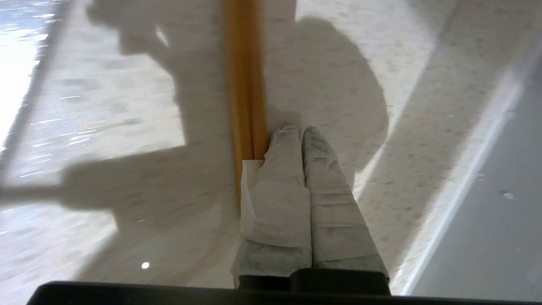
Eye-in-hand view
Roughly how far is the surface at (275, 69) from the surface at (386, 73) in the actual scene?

around 6.5 centimetres

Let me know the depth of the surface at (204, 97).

around 10.4 centimetres

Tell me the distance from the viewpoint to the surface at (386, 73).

around 14.2 centimetres

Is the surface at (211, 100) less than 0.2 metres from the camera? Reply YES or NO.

YES

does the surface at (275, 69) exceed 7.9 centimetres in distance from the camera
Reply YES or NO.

YES

